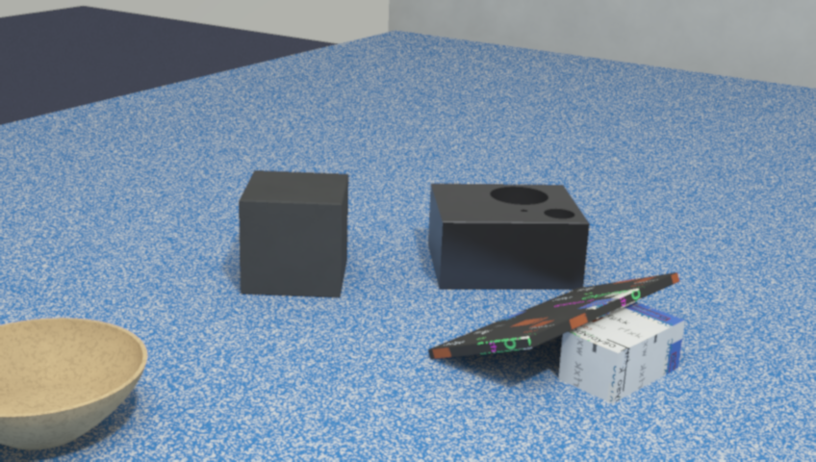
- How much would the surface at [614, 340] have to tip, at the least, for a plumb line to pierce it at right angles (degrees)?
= 0
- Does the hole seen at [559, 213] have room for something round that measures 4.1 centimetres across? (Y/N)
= N
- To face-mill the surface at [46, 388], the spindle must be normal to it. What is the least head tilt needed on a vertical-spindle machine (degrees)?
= 0
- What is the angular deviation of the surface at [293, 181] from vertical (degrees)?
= 90
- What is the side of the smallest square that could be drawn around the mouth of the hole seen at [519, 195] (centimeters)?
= 3.8
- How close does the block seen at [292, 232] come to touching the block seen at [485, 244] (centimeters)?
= 5.5
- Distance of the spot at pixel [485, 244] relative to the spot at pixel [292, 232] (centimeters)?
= 11.7
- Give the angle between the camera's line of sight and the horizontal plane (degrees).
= 20
